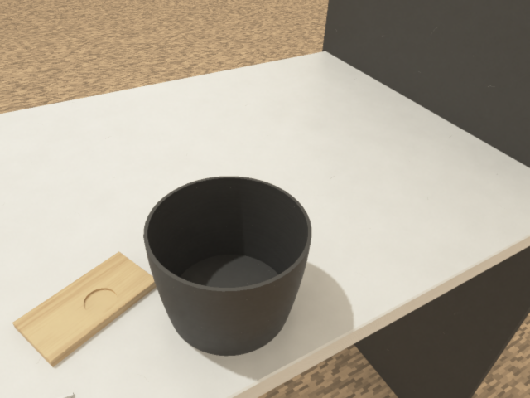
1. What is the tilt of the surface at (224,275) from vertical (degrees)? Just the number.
90
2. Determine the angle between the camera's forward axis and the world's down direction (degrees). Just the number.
51
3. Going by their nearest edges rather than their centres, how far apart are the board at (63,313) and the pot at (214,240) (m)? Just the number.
0.017
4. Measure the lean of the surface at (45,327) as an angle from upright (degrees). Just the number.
90
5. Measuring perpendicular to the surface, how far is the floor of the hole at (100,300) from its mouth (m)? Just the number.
0.003
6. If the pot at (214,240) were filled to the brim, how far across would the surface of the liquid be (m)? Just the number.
0.145
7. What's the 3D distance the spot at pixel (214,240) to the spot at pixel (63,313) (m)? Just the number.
0.170
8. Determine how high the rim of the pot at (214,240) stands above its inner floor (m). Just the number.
0.103
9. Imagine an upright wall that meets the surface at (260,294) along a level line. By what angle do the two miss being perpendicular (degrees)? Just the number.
88
